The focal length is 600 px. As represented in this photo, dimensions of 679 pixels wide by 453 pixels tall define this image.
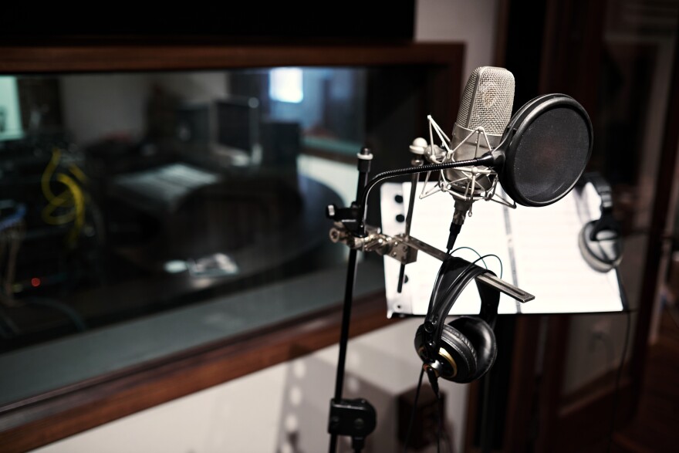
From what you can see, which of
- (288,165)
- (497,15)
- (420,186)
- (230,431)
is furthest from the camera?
(288,165)

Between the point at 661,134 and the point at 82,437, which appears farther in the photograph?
the point at 661,134

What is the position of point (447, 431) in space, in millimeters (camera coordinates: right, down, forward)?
(408, 770, 2248)

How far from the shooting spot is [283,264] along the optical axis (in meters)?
2.27

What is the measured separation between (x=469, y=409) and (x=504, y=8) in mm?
1464

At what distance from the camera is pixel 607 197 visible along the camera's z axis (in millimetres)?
1260

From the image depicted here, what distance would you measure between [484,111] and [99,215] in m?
2.17

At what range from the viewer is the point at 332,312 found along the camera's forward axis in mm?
1840

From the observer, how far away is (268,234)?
255 centimetres

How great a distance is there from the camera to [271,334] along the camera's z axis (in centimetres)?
171

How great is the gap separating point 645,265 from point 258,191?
5.21 feet

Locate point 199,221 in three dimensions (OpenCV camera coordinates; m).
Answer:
(-0.65, -0.03, 2.77)

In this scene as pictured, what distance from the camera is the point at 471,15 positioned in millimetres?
1938

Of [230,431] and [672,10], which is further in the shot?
[672,10]

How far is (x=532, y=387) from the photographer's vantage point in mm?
2186

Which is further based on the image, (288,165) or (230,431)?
(288,165)

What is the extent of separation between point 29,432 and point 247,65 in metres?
0.97

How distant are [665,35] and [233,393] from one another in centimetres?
186

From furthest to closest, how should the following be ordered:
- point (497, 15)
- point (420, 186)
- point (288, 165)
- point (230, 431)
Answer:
point (288, 165) → point (497, 15) → point (230, 431) → point (420, 186)

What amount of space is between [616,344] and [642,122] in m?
0.86

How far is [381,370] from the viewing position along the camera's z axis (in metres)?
1.98

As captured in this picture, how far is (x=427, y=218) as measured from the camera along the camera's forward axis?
3.76ft

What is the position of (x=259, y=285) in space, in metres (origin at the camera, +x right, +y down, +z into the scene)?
(-0.28, 0.21, 2.11)
